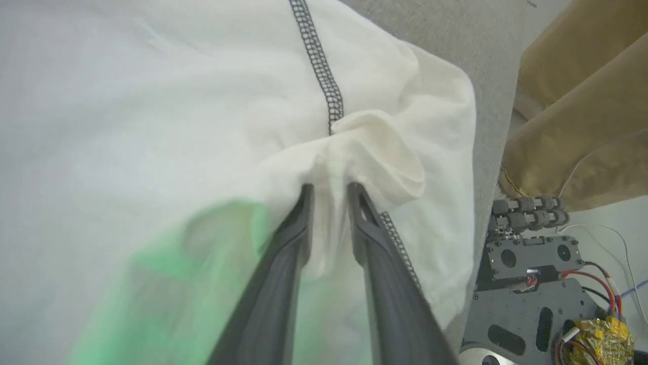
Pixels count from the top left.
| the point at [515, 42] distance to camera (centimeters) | 19.5 |
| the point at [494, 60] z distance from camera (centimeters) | 18.5 |
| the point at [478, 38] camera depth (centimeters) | 18.6 |
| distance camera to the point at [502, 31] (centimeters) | 19.2 |
